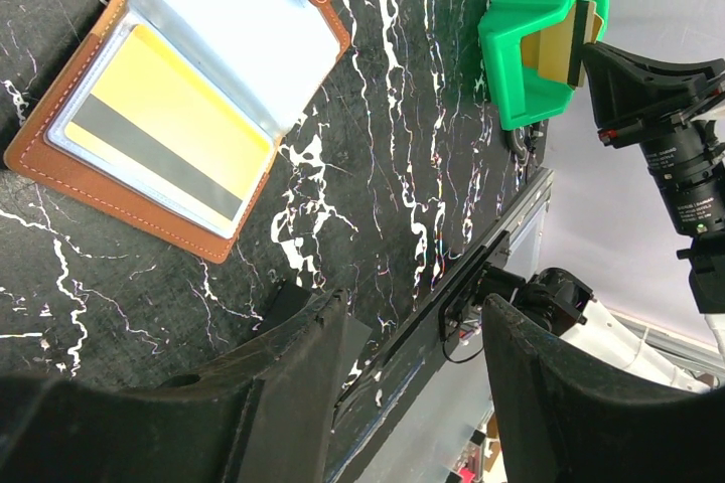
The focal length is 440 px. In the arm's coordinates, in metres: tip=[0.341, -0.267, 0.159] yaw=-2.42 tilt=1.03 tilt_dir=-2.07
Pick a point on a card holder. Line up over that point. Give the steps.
Card holder: at (33, 158)
Where the gripper would land: (186, 203)
Gap right in the picture ≈ -0.046 m
Gap up in the picture ≈ 0.037 m
Picture right, in the arm's axes = (cos(yaw), sin(yaw)) = (cos(-2.42), sin(-2.42)) = (-0.751, -0.661)
Picture up, in the arm's axes = (-sin(yaw), cos(yaw)) = (0.661, -0.751)
Move = gap right × picture right + gap up × picture up = -0.046 × (-0.751, -0.661) + 0.037 × (0.661, -0.751) = (0.059, 0.003) m
Target = tip + move = (0.341, -0.267) + (0.059, 0.003) = (0.400, -0.264) m
Length of the move = √(0.059² + 0.003²) = 0.059 m
Already lined up (within 0.02 m)? 0.059 ≥ 0.02, so no
